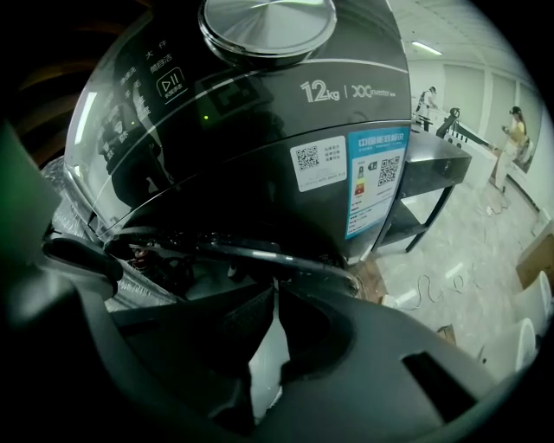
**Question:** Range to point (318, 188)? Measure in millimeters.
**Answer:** 97 millimeters.

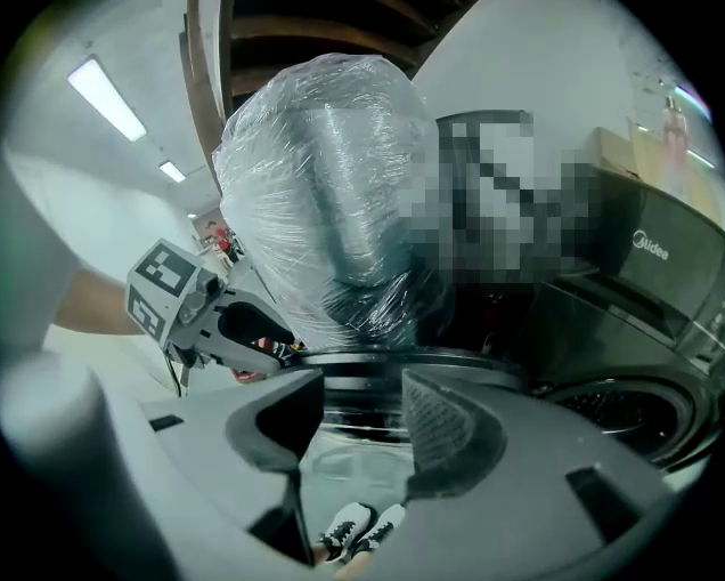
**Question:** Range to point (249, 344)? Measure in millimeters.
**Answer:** 171 millimeters.

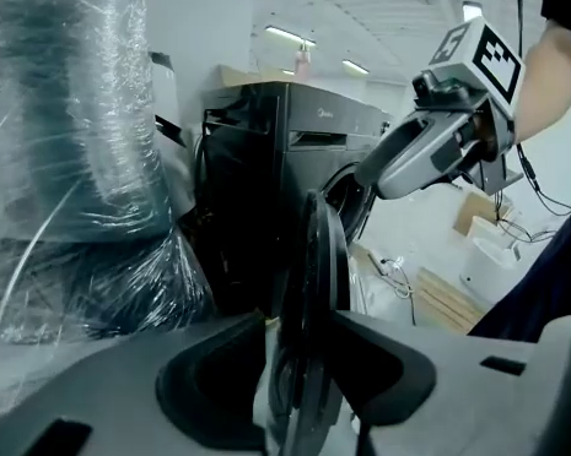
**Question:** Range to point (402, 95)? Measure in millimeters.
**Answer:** 4256 millimeters.

